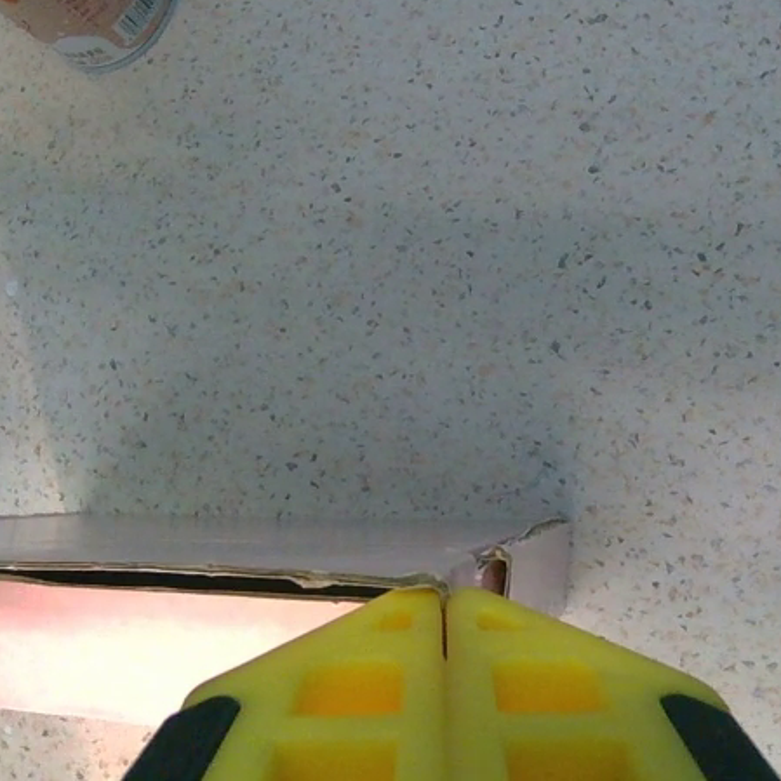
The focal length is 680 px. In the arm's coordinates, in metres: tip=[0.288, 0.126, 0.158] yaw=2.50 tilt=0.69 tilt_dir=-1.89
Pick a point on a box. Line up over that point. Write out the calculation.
Box: at (54, 614)
Spot straight below the gripper: (542, 558)
Offset right in the picture ≈ -0.078 m
Offset up in the picture ≈ -0.004 m
Picture right, in the arm's axes = (cos(yaw), sin(yaw)) = (cos(2.50), sin(2.50)) = (-0.801, 0.598)
Picture up, in the arm's axes = (-sin(yaw), cos(yaw)) = (-0.598, -0.801)
Move = offset right · picture right + offset up · picture up = -0.078 · (-0.801, 0.598) + (-0.004) · (-0.598, -0.801) = (0.065, -0.043) m
Goal = tip + move = (0.288, 0.126) + (0.065, -0.043) = (0.353, 0.083) m
Distance to move = √(0.065² + (-0.043)²) = 0.078 m
Lined up before the move (within 0.02 m)? 0.078 ≥ 0.02, so no
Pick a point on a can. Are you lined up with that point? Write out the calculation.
Can: at (96, 2)
Spot straight below the gripper: (542, 558)
Offset right in the picture ≈ -0.179 m
Offset up in the picture ≈ 0.225 m
Picture right, in the arm's axes = (cos(yaw), sin(yaw)) = (cos(2.50), sin(2.50)) = (-0.801, 0.598)
Picture up, in the arm's axes = (-sin(yaw), cos(yaw)) = (-0.598, -0.801)
Move = offset right · picture right + offset up · picture up = -0.179 · (-0.801, 0.598) + 0.225 · (-0.598, -0.801) = (0.009, -0.287) m
Goal = tip + move = (0.288, 0.126) + (0.009, -0.287) = (0.297, -0.161) m
Distance to move = √(0.009² + (-0.287)²) = 0.287 m
Lined up (within 0.02 m)? 0.287 ≥ 0.02, so no
